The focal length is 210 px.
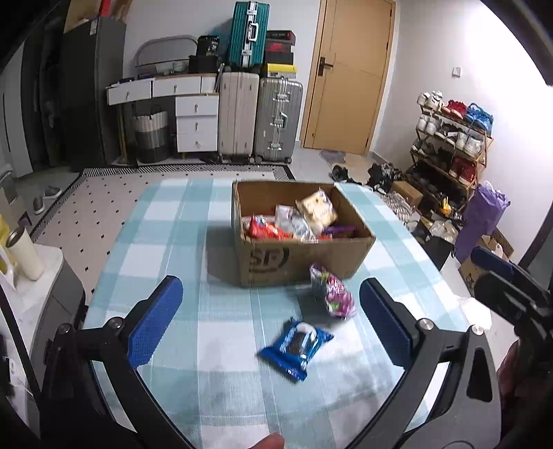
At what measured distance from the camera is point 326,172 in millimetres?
2284

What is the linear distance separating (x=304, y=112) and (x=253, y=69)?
1158mm

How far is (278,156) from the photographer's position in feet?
7.236

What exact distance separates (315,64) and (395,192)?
1902 millimetres

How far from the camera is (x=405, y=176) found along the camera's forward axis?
2.064 meters

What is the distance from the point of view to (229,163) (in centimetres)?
212.0

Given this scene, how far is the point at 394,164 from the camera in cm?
268.9

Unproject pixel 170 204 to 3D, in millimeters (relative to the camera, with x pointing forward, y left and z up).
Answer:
(550, 281, 42)

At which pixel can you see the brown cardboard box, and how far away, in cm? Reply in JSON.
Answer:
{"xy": [301, 256], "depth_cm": 34.6}

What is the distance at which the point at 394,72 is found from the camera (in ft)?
7.462

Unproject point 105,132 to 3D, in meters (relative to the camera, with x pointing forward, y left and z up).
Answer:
(1.527, 1.674, 0.880)

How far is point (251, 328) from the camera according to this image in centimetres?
31.7

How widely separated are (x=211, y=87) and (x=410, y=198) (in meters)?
2.135

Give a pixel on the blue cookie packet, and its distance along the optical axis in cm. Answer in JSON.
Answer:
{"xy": [296, 345], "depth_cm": 27.4}

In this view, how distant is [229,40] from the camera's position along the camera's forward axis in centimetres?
144.5

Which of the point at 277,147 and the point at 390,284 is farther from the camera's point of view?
the point at 277,147

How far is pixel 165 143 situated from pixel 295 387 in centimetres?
231.9

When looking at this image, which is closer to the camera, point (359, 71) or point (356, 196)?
point (356, 196)

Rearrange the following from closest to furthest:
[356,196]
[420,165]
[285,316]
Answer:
[285,316], [356,196], [420,165]
